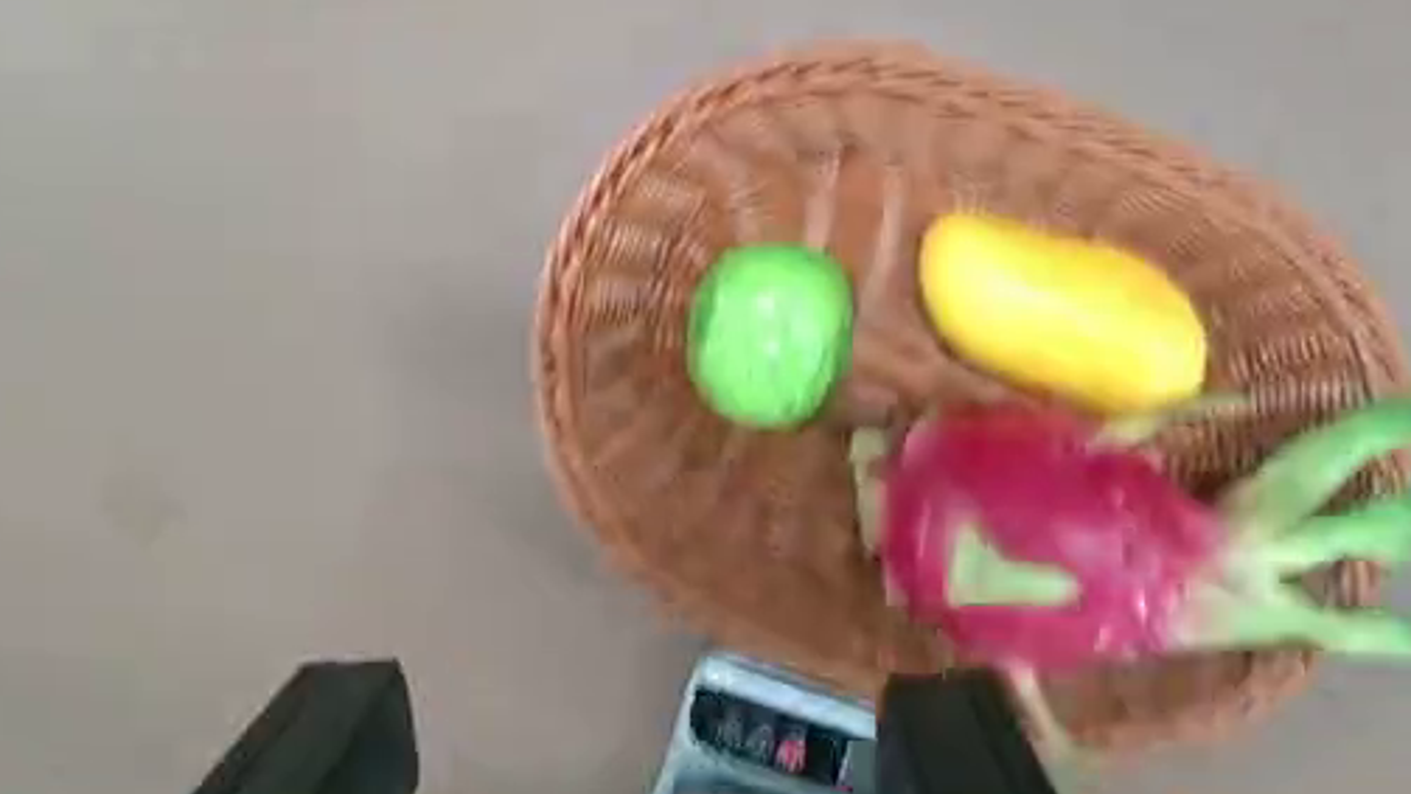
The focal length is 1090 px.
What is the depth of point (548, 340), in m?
0.427
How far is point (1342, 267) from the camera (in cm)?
40.7
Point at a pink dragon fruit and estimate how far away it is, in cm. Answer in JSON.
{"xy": [1056, 534], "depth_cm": 36.7}
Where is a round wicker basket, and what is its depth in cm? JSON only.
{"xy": [660, 506], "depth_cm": 46.2}
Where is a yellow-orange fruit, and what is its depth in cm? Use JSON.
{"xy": [1061, 310], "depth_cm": 41.2}
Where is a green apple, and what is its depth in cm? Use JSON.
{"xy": [770, 332], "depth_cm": 41.2}
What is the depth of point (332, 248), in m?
0.502
